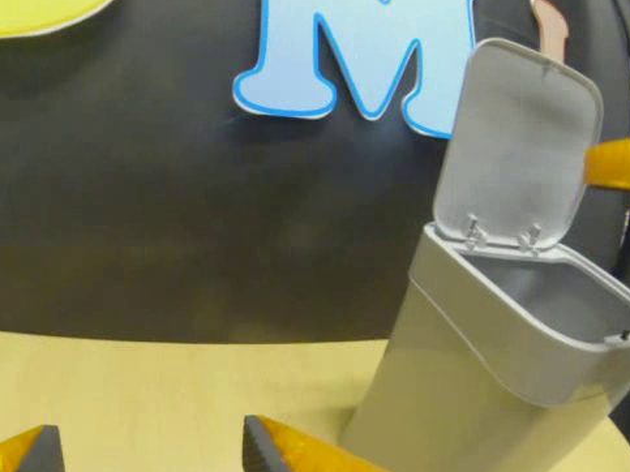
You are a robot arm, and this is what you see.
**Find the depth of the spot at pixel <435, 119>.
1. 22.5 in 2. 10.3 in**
1

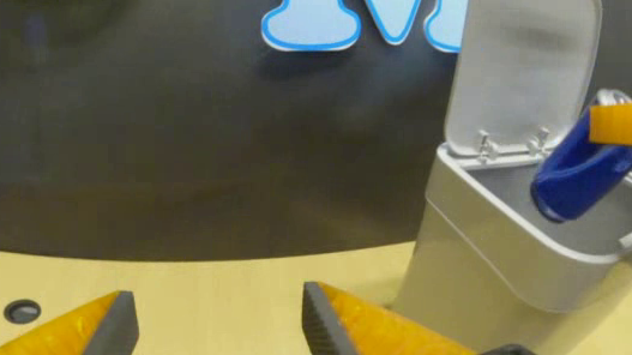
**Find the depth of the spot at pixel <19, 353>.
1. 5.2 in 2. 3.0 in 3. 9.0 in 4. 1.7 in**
2

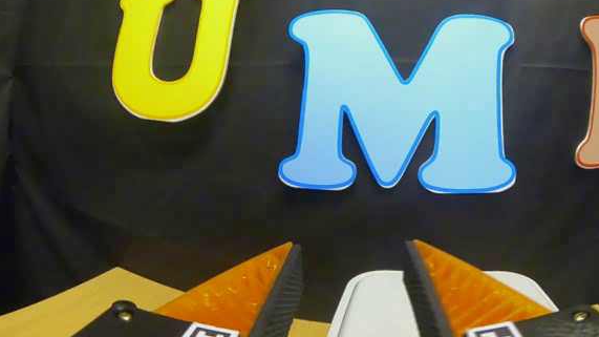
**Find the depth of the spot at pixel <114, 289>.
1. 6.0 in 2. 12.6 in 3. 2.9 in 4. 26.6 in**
4

